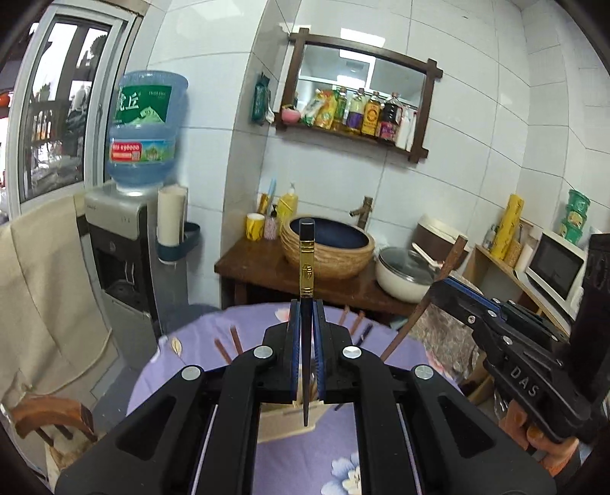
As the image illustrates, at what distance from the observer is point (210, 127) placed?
27.42 inches

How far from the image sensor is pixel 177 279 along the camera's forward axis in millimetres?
863

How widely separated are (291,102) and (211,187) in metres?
0.57

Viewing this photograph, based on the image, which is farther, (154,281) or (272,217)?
(272,217)

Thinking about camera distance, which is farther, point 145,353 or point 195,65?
point 145,353

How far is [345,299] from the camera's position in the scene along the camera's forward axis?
80.9cm

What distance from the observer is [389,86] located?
0.90m

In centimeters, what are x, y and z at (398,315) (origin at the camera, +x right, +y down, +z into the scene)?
(36.8, 27.3, 84.3)

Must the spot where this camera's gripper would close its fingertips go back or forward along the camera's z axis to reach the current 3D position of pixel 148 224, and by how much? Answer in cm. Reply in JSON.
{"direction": "forward", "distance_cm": 47.1}

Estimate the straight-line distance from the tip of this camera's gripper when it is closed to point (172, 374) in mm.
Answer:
440

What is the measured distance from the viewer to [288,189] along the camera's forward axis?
1.16 meters

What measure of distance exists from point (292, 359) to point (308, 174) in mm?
1113

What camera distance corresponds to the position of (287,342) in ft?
0.29

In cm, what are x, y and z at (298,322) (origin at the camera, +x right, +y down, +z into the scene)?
(-0.3, 3.5, 10.3)

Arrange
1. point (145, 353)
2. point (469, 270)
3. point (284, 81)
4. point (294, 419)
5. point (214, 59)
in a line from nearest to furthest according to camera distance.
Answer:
1. point (294, 419)
2. point (214, 59)
3. point (145, 353)
4. point (284, 81)
5. point (469, 270)

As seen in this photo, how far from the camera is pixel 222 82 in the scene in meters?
0.63

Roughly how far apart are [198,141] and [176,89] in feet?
0.73

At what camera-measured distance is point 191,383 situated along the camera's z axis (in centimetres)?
6.2

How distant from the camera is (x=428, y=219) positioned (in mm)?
972

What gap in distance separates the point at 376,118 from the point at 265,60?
0.54 metres

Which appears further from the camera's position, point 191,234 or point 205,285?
point 205,285

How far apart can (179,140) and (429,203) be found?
3.912 ft

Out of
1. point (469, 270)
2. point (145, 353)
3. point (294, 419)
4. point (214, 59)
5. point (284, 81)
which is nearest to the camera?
point (294, 419)

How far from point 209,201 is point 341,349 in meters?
0.83

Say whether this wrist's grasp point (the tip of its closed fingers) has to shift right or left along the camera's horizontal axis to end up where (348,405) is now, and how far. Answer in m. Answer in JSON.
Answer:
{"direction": "right", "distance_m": 0.093}

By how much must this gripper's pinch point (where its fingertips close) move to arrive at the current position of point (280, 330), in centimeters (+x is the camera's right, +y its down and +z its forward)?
(-1.1, 0.3, -3.1)

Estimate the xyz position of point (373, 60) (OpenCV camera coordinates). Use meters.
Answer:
(0.335, -0.910, 0.844)
